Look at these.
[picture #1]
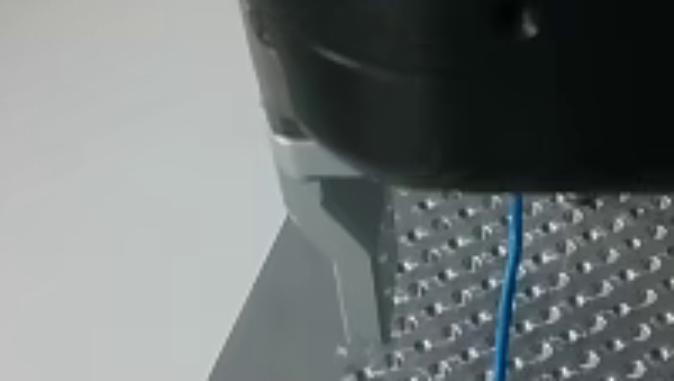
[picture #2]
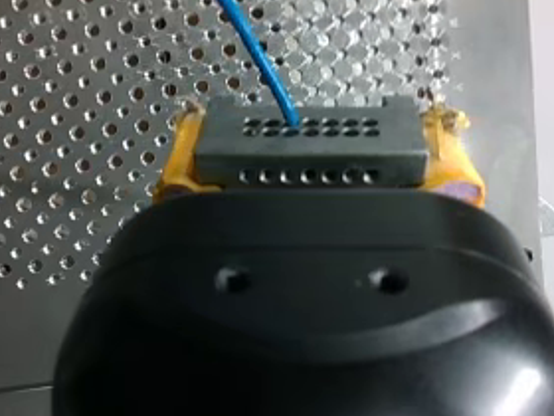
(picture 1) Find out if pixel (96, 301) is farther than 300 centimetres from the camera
no

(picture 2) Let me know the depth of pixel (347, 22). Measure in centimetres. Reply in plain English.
Its depth is about 37 centimetres.

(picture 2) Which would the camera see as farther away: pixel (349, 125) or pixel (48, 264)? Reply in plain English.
Pixel (48, 264) is deeper.

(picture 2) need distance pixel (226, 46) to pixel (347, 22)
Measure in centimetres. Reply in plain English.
That's roughly 8 centimetres.

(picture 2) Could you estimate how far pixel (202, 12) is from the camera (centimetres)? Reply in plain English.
I'd estimate 36 centimetres.

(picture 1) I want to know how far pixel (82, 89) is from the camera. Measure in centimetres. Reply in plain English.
It's about 176 centimetres away.

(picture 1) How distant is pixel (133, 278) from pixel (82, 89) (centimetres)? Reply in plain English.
Approximately 40 centimetres.

